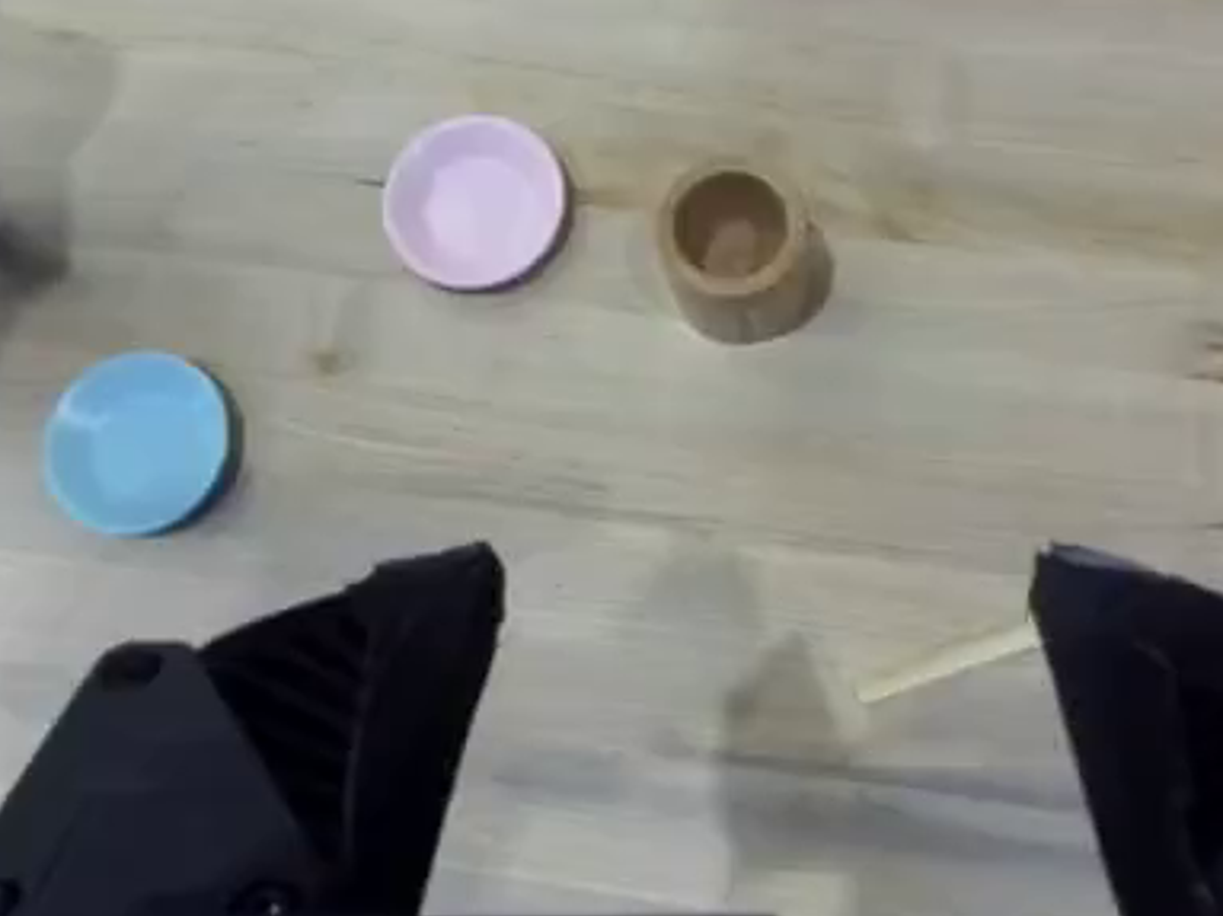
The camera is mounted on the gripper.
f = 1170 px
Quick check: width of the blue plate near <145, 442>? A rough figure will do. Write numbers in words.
eight centimetres
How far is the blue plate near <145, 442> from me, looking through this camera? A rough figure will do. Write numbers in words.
fifty centimetres
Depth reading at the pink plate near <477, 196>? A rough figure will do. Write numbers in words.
fifty-one centimetres
